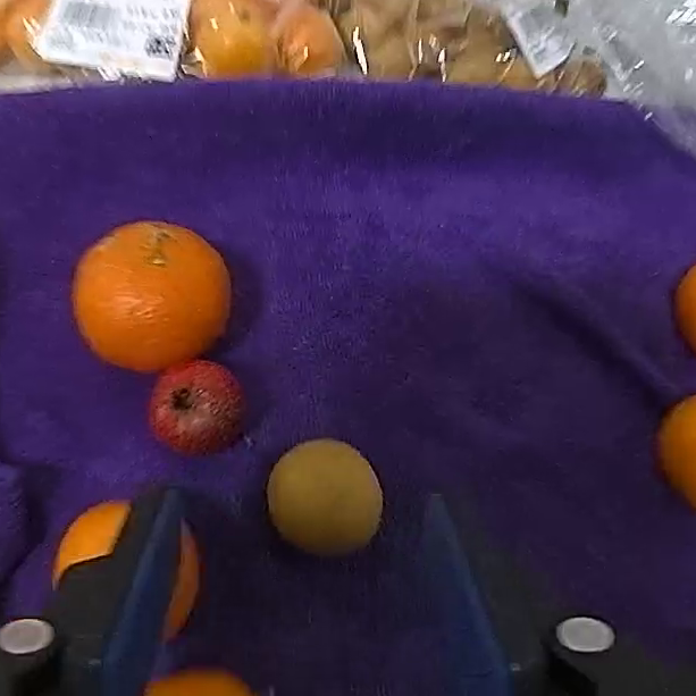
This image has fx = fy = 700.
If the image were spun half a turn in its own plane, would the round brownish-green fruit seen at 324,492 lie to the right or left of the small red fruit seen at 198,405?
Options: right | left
left
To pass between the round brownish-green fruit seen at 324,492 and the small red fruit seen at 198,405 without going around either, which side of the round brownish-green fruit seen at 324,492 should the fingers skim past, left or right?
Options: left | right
left
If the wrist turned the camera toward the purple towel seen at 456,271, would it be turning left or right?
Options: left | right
right
